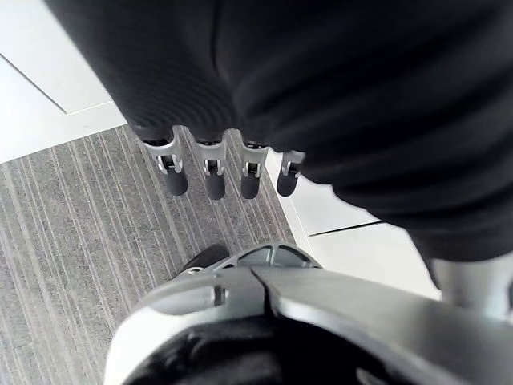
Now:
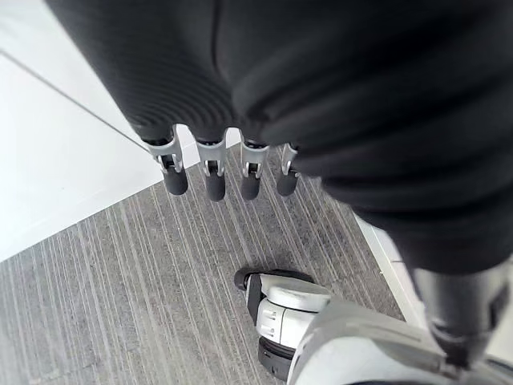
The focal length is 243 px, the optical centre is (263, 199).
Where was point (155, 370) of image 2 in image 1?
[53, 364]
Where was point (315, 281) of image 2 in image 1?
[242, 257]
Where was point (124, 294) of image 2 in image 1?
[9, 280]
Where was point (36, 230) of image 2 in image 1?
out of view
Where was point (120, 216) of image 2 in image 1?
[4, 183]
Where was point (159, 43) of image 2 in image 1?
on the gripper
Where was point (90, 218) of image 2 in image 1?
out of view
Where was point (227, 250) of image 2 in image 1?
[151, 228]
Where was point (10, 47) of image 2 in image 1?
out of view
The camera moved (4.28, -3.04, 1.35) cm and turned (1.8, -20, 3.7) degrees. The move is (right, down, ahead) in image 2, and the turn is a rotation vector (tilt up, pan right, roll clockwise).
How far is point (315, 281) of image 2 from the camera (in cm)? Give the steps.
Same point in image 1: (242, 257)
Lens distortion: small
Corrected for the turn = (242, 257) rotated by (-1.8, 20, -3.7) degrees = (333, 266)
Shift in x = 333 - 315 = 18 px
Pixels from centre = 333 - 263 = 70 px
Depth = (focal length * move right - pixels from centre * move ahead) / shift = (243 * 4.28 - 70 * 1.35) / 18 = (1040.04 - 94.5) / 18 = 945.54 / 18 = 52.5 cm
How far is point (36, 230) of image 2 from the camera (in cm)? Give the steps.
Same point in image 1: out of view, so can't triangulate
Depth ~ 69.7 cm
